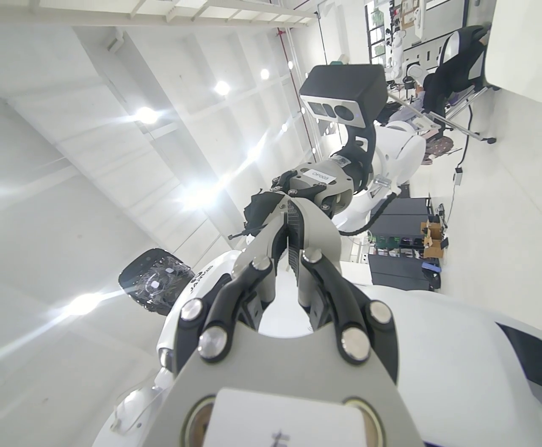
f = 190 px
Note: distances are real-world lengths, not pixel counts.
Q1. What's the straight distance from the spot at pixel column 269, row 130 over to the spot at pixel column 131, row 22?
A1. 3.33 m

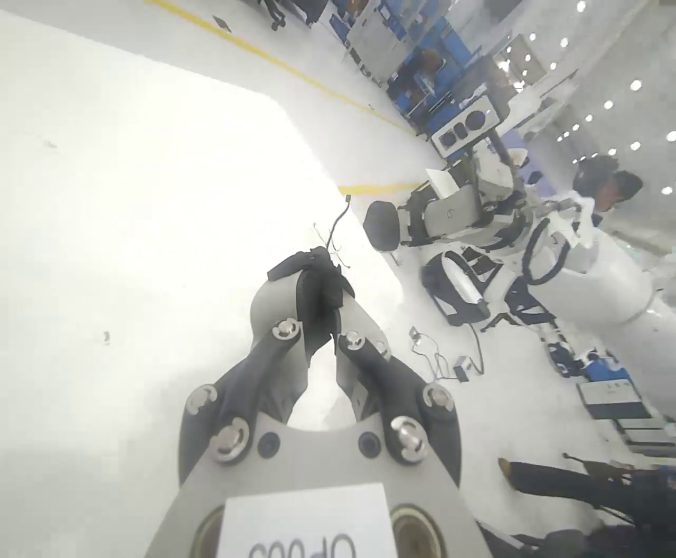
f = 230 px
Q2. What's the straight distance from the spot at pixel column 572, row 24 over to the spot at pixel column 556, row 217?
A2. 6.86 m

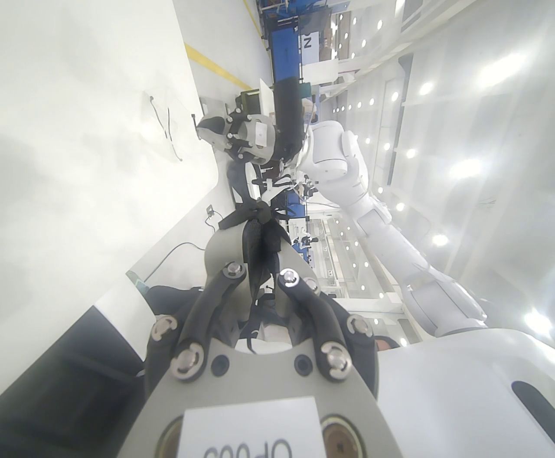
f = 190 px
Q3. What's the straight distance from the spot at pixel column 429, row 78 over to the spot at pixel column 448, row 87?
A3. 0.54 m

